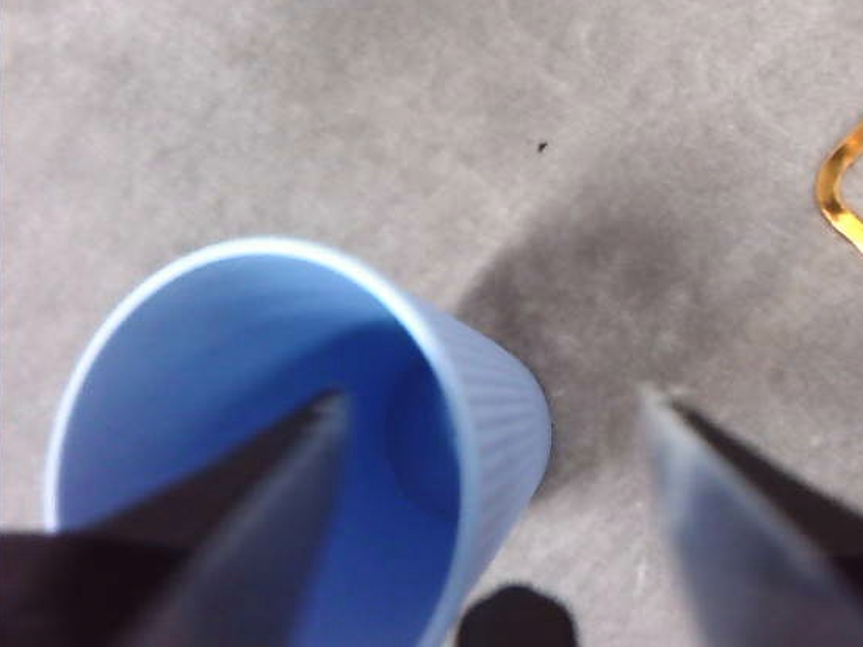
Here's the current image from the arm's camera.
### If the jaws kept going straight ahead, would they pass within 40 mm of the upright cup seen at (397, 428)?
No.

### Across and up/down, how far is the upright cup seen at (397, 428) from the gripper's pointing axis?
Left 34 mm / down 55 mm.

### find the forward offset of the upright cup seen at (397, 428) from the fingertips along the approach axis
Roughly 74 mm.

